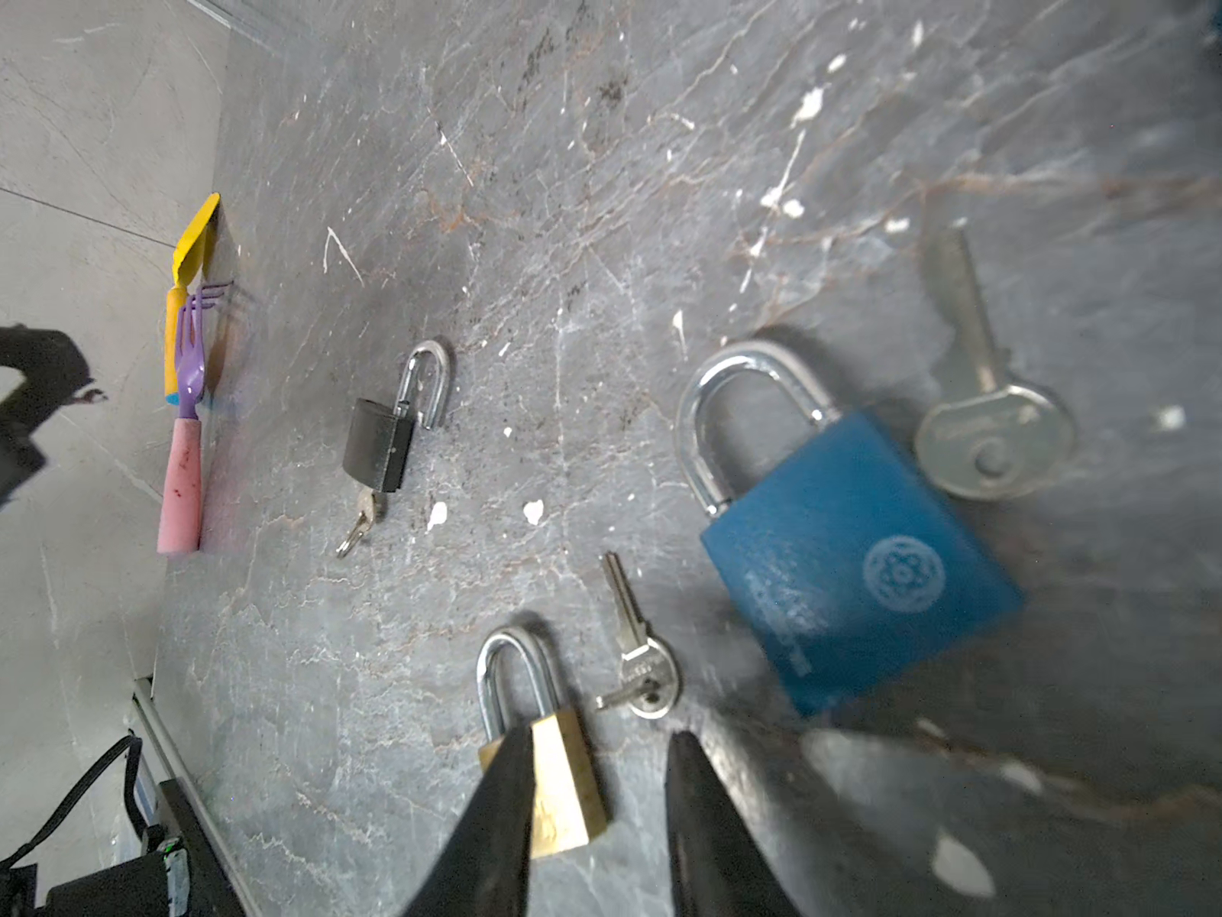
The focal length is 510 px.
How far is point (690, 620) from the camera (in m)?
0.114
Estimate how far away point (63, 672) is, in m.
0.509
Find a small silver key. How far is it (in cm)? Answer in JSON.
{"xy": [650, 689], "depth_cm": 11.7}
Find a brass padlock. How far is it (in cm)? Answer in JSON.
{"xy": [568, 819], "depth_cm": 11.9}
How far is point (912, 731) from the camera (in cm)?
8.4
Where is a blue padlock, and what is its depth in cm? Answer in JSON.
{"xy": [854, 568], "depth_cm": 7.9}
